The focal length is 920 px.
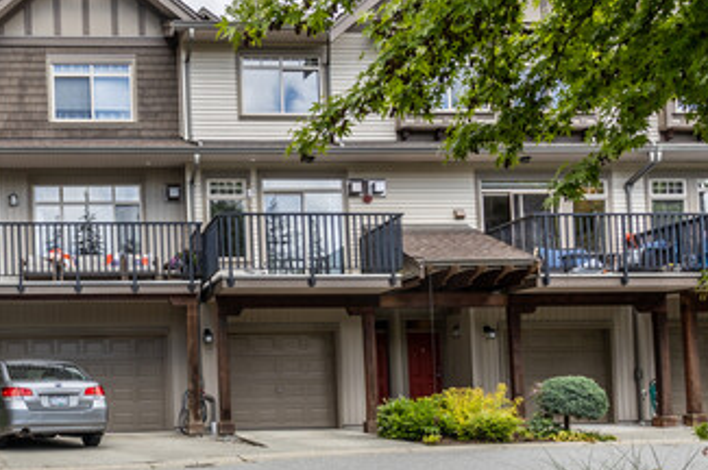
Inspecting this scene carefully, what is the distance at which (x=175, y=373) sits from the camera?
18890 millimetres

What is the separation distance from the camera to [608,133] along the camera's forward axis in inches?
326

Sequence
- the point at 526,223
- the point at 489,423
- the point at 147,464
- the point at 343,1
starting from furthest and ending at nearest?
the point at 526,223 → the point at 489,423 → the point at 147,464 → the point at 343,1

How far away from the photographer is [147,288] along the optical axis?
1713 centimetres

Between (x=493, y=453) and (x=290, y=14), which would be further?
(x=493, y=453)

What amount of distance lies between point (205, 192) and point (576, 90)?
40.9ft

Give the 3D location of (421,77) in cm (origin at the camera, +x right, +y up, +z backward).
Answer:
(48, 114, -667)

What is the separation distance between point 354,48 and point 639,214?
271 inches

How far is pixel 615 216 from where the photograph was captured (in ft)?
63.2

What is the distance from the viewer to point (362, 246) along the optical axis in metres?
17.6

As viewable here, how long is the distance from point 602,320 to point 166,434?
9.99 m

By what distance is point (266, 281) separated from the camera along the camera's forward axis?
663 inches

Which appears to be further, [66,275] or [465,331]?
[465,331]

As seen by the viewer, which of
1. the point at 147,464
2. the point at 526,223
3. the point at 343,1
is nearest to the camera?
the point at 343,1

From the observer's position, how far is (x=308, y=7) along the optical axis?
6.76 meters

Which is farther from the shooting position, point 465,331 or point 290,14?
point 465,331

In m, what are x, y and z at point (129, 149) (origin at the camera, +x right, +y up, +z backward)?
(-4.46, 1.71, -17.83)

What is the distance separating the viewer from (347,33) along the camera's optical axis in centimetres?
2021

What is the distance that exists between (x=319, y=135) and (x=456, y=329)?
14136 mm

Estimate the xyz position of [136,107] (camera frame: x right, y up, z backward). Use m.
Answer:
(-4.65, 2.72, -19.15)

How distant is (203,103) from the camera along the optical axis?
755 inches

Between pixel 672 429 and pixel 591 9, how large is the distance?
1398cm

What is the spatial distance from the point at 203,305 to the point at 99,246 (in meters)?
2.45
